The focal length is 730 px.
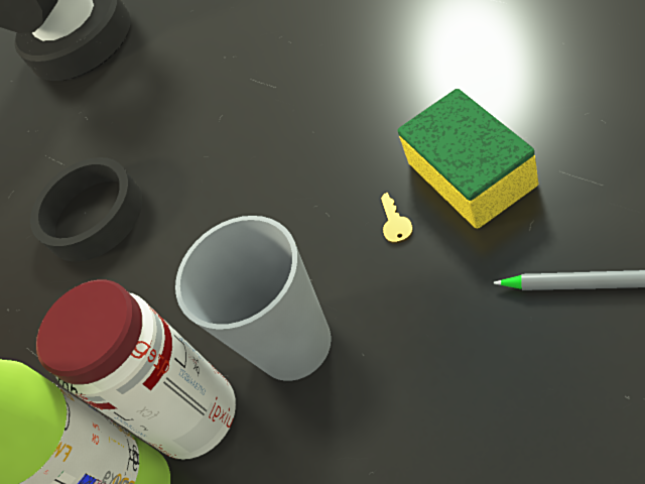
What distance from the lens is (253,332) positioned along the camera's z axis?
16.25 inches

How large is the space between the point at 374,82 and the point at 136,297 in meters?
0.304

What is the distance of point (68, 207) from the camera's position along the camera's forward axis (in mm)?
654

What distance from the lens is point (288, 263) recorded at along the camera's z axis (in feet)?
1.525

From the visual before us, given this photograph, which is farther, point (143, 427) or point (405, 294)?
point (405, 294)

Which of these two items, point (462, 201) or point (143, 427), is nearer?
point (143, 427)

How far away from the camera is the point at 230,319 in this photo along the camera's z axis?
0.477 m

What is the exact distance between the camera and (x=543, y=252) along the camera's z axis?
48.2 cm

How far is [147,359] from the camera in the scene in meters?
0.393

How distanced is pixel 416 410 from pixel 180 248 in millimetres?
238

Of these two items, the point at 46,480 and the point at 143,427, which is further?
the point at 143,427

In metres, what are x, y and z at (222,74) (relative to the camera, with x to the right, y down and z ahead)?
(-0.094, -0.157, 0.690)

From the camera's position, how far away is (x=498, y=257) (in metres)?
0.490

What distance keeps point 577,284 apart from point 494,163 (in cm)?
9.6

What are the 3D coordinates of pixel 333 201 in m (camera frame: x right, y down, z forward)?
(0.008, -0.031, 0.562)

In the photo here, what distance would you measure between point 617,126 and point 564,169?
0.167 feet

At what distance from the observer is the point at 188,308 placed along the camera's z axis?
1.396ft
